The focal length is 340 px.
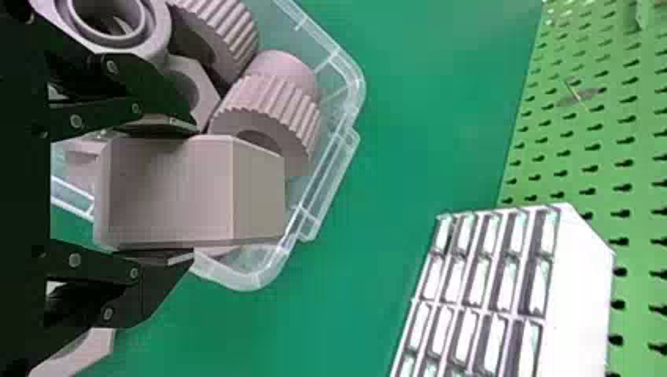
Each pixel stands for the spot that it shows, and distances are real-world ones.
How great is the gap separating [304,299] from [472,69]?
623 mm

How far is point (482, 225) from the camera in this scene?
540 millimetres

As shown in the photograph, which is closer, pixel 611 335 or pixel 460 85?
pixel 611 335

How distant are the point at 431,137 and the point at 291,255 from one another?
366mm

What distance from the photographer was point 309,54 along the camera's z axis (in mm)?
391

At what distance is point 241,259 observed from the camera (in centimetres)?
33.9

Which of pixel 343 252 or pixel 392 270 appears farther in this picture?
pixel 392 270

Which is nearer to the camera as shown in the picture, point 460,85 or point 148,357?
point 148,357

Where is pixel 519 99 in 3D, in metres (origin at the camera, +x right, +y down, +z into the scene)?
(0.470, -0.234, 0.858)

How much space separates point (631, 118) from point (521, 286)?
43.6cm

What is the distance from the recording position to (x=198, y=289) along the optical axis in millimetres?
396

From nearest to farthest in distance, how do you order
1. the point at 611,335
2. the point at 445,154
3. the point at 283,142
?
the point at 283,142 < the point at 611,335 < the point at 445,154

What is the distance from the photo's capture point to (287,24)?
0.366 meters

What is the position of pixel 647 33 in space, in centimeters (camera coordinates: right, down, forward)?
(63.5, -32.2, 68.4)

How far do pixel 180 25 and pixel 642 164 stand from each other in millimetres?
708

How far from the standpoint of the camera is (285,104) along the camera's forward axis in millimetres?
307

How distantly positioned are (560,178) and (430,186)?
262 mm

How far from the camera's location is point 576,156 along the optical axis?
2.141 feet

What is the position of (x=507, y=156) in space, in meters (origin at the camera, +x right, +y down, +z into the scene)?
(0.403, -0.083, 0.791)

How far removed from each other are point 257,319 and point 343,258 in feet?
0.498

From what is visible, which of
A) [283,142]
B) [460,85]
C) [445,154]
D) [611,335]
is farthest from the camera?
[460,85]

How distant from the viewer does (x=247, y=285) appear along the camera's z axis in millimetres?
290

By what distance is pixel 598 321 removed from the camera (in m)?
0.455
